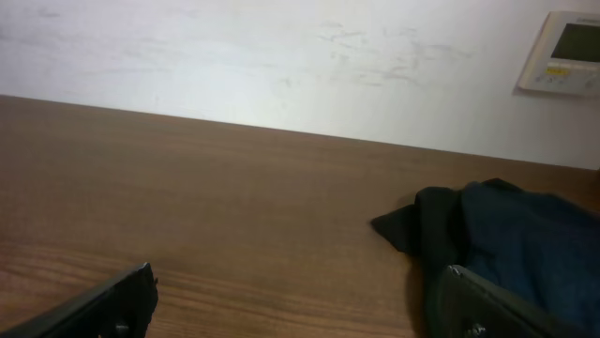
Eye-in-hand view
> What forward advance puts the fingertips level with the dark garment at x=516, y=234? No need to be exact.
Estimated 18 cm.
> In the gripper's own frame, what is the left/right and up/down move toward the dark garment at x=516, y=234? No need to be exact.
Move the gripper 22 cm right and 12 cm down.
